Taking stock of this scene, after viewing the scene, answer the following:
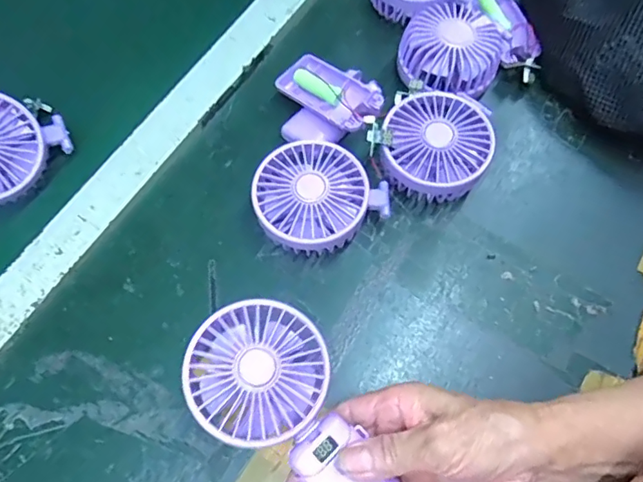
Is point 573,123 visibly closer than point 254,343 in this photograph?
No

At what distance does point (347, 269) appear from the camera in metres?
0.403

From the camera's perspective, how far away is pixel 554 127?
459 millimetres

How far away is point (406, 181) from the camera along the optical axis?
1.292 feet

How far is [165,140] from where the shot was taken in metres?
0.439

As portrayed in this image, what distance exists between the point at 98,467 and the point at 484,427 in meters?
0.258

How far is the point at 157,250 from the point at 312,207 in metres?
0.132

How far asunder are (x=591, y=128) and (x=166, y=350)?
0.396 metres

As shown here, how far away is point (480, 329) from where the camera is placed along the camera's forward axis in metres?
0.381

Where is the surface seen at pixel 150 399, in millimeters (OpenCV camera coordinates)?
(-123, 113, 365)

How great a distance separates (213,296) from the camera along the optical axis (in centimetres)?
39.3

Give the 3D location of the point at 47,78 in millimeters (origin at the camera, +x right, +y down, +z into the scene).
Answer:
(-409, -243, 762)

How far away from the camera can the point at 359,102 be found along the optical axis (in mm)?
425

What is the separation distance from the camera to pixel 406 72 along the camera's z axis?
0.455m

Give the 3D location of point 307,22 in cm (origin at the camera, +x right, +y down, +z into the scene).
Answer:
(-1.4, -21.4, 49.8)

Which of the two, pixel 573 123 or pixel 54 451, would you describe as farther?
pixel 573 123

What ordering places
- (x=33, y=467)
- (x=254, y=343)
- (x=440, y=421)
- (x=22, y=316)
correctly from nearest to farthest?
1. (x=440, y=421)
2. (x=254, y=343)
3. (x=33, y=467)
4. (x=22, y=316)

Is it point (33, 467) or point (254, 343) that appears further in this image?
point (33, 467)

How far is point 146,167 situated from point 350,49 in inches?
8.88

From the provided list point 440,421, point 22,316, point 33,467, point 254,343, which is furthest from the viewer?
point 22,316

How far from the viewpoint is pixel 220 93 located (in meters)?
0.458

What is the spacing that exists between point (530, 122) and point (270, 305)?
29.8cm

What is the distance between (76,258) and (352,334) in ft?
0.736
